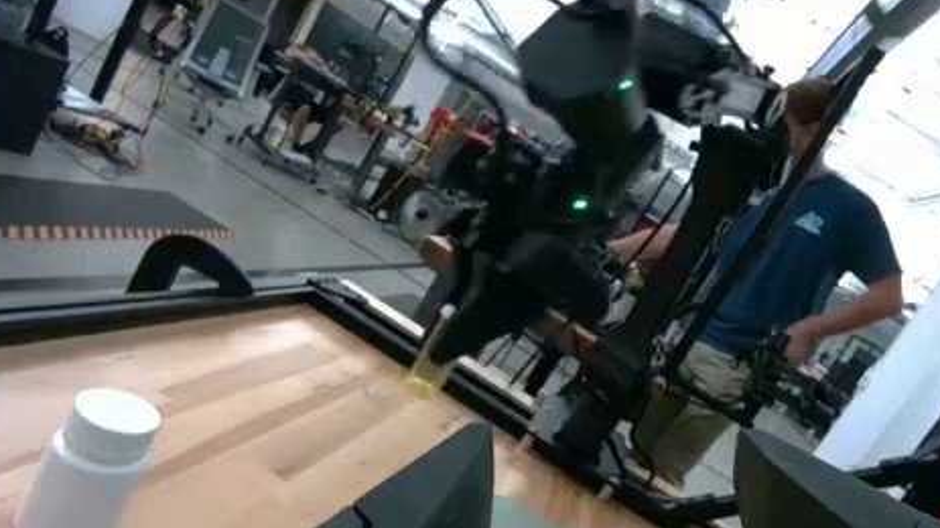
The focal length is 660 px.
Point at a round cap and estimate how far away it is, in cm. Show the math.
Location: (110, 425)
Edges: (97, 461), (124, 393)
Apparent span = √((124 - 97)² + (461 - 393)²) = 73 px
Real span ≈ 3.4 cm
Depth = focal length · real span / apparent span = 660 · 3.4 / 73 = 30.7 cm
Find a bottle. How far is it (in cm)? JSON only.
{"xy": [94, 466], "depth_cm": 29.6}
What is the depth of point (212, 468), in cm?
42.3
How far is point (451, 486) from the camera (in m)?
0.081
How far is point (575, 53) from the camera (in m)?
0.369
